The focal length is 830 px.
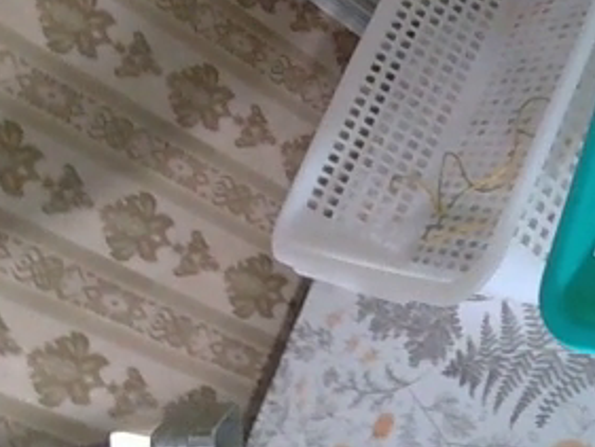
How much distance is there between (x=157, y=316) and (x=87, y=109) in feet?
0.665

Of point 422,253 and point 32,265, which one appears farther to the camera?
point 32,265

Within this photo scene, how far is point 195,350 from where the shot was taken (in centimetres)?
81.3

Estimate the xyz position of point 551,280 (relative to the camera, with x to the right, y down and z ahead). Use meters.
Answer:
(0.121, 0.027, 0.385)

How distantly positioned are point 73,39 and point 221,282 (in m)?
0.267

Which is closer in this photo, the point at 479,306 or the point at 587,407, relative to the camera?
the point at 587,407

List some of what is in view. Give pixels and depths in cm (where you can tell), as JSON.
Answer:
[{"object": "white basket", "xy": [411, 54], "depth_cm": 68.6}, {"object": "tan-yellow cord", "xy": [475, 176]}]

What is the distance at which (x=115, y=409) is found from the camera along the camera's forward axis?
0.776m

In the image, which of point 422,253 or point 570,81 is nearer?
point 570,81

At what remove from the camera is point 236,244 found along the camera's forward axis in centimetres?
83.4

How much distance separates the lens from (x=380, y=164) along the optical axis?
677 millimetres

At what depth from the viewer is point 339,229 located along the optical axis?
2.171 feet

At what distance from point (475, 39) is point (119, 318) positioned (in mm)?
408

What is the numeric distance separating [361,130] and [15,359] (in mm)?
356

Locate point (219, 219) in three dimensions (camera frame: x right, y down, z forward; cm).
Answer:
(-7.6, -0.4, 82.5)

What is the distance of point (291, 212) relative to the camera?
653mm

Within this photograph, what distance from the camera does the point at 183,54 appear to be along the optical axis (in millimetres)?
806

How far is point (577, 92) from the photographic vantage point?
1.456 feet
